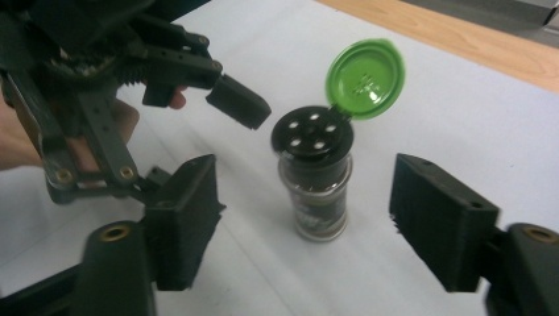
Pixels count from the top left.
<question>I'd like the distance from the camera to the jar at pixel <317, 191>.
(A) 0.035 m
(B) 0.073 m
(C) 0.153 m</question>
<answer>C</answer>
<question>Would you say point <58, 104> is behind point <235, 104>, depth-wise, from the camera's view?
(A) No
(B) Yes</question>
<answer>A</answer>
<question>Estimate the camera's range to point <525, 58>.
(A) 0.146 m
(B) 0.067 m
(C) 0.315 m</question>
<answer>C</answer>
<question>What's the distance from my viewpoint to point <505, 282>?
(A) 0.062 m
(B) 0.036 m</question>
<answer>A</answer>
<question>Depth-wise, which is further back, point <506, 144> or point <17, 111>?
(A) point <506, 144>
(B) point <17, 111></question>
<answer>A</answer>
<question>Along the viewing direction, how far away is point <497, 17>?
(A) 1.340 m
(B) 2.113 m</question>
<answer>A</answer>
